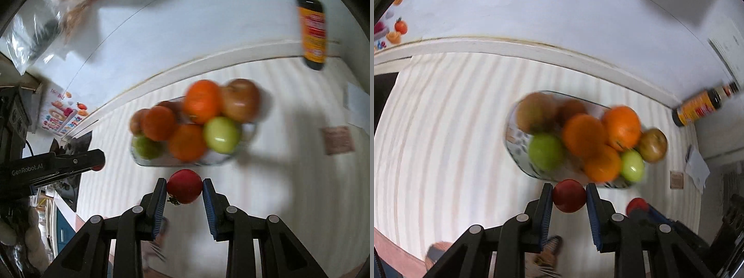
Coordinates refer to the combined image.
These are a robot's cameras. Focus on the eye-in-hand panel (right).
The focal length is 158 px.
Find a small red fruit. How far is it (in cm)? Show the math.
Position in the image: (569, 196)
Opposite edges: (561, 180), (577, 211)
Size in the image = √((577 − 561)² + (211 − 180)²) = 35 px
Actual size ≈ 2.7 cm
Distance from the camera = focal length × actual size / size in the image = 158 × 2.7 / 35 = 12.2 cm
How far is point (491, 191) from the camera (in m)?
0.230
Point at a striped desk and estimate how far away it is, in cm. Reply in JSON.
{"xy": [438, 139], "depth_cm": 21.8}
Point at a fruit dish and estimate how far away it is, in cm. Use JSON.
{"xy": [515, 146], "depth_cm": 24.2}
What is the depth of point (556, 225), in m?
0.247
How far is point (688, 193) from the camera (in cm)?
36.5
